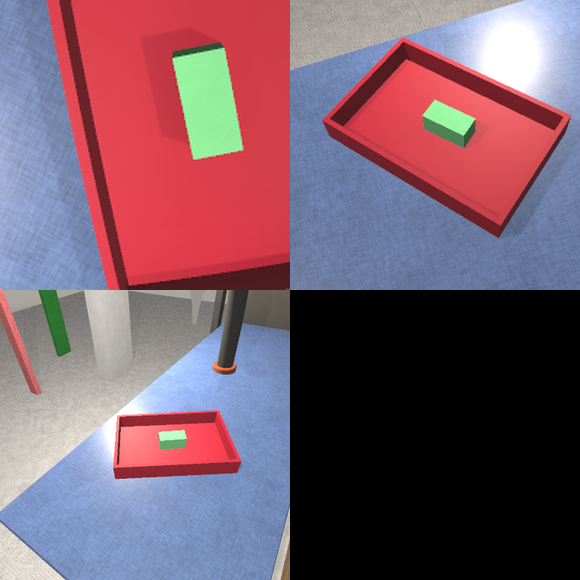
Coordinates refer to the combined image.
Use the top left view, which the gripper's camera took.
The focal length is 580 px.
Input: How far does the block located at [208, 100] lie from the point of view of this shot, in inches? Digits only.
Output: 14.7
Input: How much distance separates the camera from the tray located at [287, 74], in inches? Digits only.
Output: 15.8
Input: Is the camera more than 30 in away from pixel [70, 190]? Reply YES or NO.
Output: NO.
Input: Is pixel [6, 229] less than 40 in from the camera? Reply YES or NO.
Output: YES.
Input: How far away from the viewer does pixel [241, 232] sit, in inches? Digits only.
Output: 17.2
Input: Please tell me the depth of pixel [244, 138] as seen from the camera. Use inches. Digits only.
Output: 16.4
